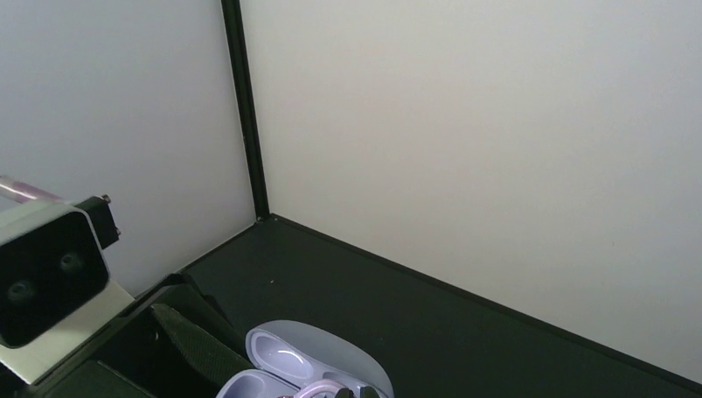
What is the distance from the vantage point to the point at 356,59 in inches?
27.75

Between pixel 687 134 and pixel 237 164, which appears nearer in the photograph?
pixel 687 134

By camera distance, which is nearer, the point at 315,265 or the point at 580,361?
the point at 580,361

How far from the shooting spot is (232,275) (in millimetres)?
819

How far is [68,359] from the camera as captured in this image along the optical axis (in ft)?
0.489

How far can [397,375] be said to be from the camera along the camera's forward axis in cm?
60.0

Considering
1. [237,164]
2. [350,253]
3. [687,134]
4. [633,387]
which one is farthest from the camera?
[237,164]

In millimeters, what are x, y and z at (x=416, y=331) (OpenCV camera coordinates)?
(117, 236, 678)

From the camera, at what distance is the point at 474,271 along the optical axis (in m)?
0.763

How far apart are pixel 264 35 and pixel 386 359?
2.259ft

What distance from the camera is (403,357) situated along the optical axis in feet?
2.070

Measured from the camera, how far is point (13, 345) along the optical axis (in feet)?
0.413

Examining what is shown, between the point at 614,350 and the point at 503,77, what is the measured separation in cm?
50.1

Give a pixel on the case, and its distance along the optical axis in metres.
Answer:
(330, 359), 0.142 metres

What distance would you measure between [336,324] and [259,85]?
56.3cm

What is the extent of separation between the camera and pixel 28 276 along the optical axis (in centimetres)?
12.6

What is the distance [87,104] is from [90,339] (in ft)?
2.119

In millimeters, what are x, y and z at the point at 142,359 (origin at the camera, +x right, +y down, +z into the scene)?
(-90, 70, 162)
